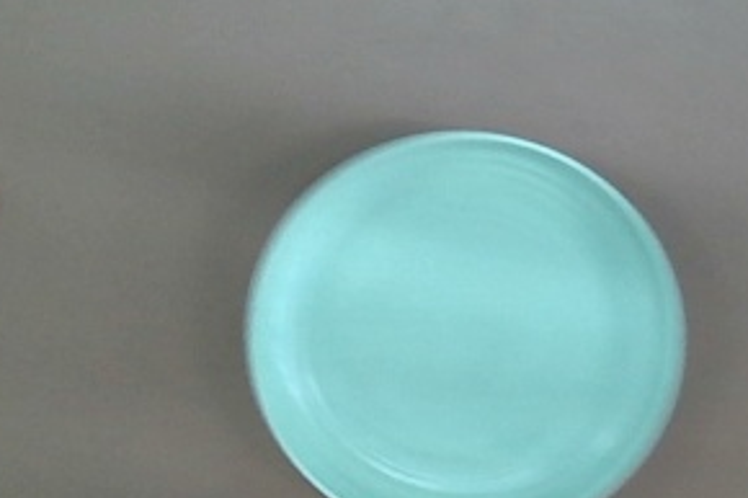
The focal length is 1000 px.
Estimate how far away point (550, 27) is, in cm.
44.8
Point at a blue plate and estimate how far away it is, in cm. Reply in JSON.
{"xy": [465, 328], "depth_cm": 47.9}
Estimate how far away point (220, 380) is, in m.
0.487
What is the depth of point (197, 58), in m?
0.448
